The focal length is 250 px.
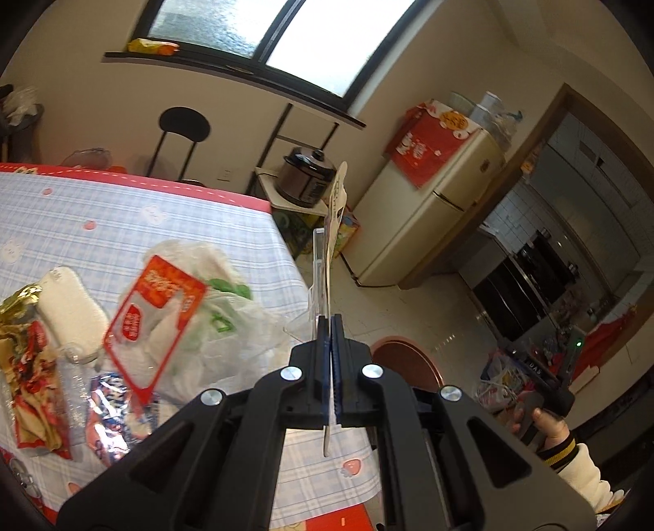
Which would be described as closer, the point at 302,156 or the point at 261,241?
the point at 261,241

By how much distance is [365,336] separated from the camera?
5.010 feet

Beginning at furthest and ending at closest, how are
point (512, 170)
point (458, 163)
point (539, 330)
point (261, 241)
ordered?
point (539, 330) → point (512, 170) → point (458, 163) → point (261, 241)

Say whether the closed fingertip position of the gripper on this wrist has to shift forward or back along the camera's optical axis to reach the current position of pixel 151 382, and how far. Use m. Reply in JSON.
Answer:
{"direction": "forward", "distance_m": 0.045}

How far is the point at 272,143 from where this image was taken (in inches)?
52.51

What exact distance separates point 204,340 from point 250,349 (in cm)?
7.2

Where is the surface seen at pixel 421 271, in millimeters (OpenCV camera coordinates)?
(777, 83, 2001)

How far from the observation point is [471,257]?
9.485 ft

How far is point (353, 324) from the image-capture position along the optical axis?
1551 millimetres

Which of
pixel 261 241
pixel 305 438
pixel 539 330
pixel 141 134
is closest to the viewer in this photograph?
pixel 305 438

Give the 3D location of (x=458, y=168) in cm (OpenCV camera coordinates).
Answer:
(74.2, -53.2, 122.1)

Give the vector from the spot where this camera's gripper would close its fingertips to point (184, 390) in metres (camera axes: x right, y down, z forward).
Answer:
(-0.144, 0.095, 0.068)

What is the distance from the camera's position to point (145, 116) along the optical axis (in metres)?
0.83

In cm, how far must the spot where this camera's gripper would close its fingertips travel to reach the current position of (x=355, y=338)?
142.4

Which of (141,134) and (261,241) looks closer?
(261,241)

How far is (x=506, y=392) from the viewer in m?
1.43

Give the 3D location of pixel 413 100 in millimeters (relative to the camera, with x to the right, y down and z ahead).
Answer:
(596, -1123, 1420)

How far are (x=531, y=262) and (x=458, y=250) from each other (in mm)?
1246

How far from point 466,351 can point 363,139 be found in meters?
2.05

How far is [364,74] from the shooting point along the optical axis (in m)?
1.29

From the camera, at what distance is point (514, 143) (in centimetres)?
128.8

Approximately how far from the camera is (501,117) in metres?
1.10

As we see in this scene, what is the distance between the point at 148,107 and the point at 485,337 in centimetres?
354.3

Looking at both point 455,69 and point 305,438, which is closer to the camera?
point 305,438

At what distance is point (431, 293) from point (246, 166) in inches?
80.14

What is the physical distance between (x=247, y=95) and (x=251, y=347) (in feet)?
4.16

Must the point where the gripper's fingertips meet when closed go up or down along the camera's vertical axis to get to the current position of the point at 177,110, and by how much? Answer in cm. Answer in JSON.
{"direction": "up", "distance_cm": 61.8}
